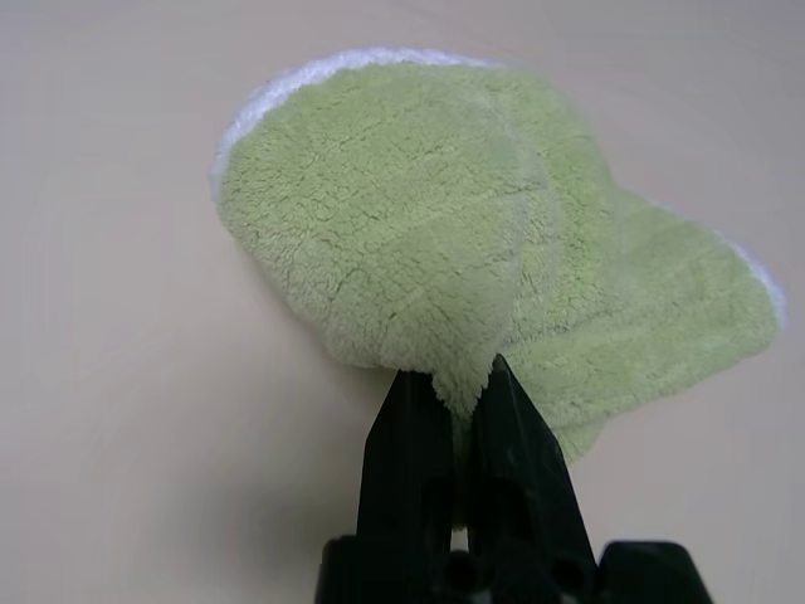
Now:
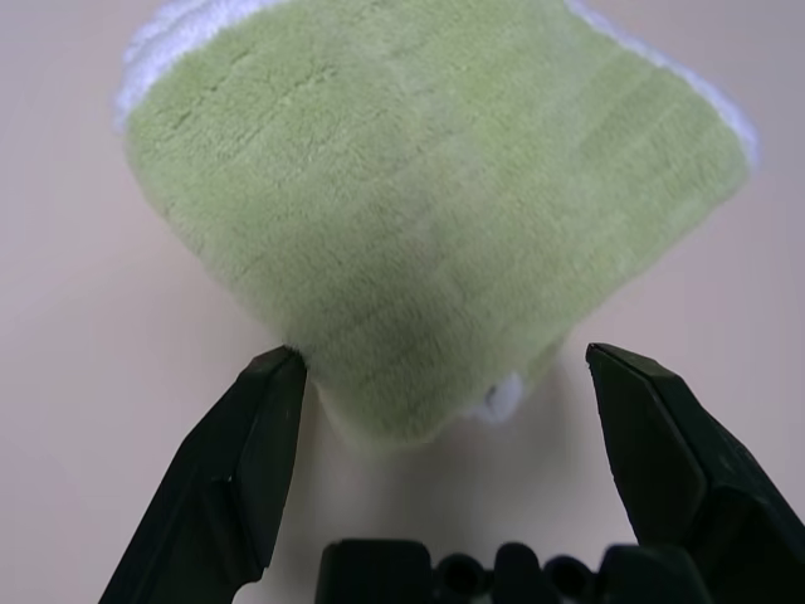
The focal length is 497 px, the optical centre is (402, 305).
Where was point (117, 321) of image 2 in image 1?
out of view
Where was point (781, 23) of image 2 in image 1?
[733, 186]
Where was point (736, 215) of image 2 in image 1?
[756, 400]
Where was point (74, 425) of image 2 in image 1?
out of view
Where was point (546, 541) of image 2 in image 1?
out of view
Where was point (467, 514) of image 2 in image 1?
out of view
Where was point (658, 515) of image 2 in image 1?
on the gripper
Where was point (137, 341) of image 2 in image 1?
out of view
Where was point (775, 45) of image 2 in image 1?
[735, 209]
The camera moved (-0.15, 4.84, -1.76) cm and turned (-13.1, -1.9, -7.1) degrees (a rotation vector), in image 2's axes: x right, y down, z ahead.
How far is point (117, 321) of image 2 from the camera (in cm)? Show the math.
Match in image 1: out of view, so can't triangulate
Estimated depth ≈ 14.9 cm
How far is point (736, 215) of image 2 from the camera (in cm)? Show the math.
Match in image 1: (756, 400)
Lens distortion: small
With the camera's turn undone = (756, 400) rotated by (13.1, 1.9, 7.1) degrees = (764, 330)
Parallax in y = 330 − 215 = 115 px
Pixels from centre = 330 − 305 = 25 px
Depth = (focal length × move down − pixels from centre × move ahead) / parallax = (497 × 4.84 − 25 × (-1.76)) / 115 = (2405.48 − (-44)) / 115 = 2449.48 / 115 = 21.3 cm
